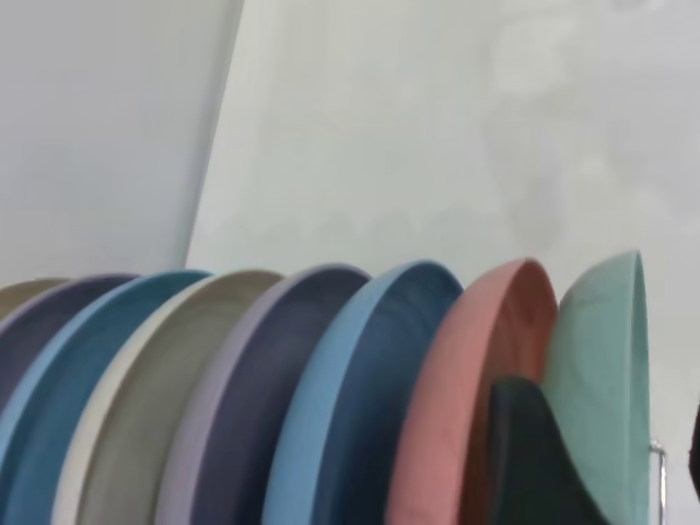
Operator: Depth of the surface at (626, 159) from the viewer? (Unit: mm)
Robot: about 324 mm
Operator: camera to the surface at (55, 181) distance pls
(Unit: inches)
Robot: about 19.1 in
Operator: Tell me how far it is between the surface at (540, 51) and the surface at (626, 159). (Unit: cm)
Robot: about 8.8 cm
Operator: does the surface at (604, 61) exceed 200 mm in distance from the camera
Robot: yep
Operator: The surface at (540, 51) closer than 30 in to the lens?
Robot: yep
